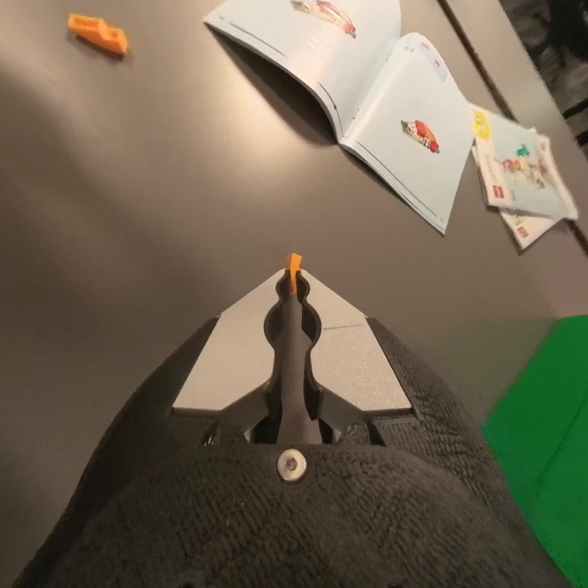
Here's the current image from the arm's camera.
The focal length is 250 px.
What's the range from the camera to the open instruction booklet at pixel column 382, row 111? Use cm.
about 21.7 centimeters
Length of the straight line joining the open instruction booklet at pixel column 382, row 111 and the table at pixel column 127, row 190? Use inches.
about 8.5 inches
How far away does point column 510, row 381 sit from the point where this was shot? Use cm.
about 23.2 centimeters
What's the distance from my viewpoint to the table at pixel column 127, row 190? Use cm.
about 13.3 centimeters
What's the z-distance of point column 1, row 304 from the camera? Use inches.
about 4.2 inches
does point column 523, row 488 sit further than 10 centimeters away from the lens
yes
